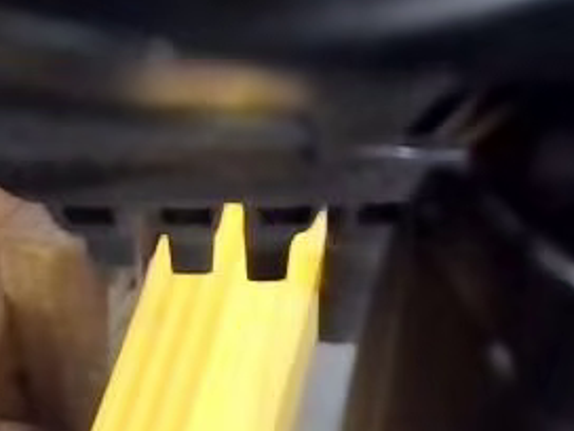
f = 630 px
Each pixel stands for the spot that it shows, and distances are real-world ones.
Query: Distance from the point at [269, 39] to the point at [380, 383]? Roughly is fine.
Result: ~3 cm
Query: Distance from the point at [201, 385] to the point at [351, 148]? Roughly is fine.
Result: ~24 cm
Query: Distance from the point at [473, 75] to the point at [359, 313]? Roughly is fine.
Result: ~7 cm
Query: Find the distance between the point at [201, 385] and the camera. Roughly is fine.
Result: I'd say 28 cm.
